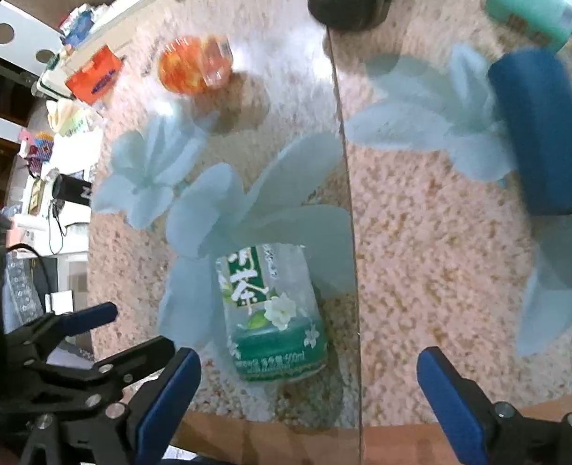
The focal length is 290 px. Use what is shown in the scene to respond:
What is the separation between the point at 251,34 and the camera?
27.2 centimetres

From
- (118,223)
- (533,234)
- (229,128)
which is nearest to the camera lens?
(533,234)

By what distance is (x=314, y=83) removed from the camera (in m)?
0.233

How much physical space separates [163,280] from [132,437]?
212 mm

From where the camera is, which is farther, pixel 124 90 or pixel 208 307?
pixel 124 90

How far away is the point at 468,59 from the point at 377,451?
351mm

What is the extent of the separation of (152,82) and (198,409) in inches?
15.36

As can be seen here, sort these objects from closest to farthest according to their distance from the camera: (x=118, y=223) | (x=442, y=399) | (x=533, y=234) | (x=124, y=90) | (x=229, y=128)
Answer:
(x=442, y=399) < (x=533, y=234) < (x=229, y=128) < (x=118, y=223) < (x=124, y=90)

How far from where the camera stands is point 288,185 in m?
0.225

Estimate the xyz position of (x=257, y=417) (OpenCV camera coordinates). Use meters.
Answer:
(-0.027, 0.154, 0.205)

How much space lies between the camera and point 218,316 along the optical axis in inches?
9.04

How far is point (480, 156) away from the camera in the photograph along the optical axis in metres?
0.178

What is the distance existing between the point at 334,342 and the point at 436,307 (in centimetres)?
7.8

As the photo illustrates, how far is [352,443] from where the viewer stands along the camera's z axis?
17.6cm

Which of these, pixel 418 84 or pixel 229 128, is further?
pixel 229 128

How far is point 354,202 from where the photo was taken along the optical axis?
0.675ft

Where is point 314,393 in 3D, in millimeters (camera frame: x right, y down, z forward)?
(20, 122, 193)

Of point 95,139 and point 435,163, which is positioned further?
point 95,139

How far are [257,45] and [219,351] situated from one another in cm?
30.8

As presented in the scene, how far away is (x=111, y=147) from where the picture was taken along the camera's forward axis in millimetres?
321

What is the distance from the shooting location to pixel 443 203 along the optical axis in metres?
0.184

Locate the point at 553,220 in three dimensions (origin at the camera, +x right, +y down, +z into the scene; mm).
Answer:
(205, -19, 150)

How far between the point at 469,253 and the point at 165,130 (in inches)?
12.32
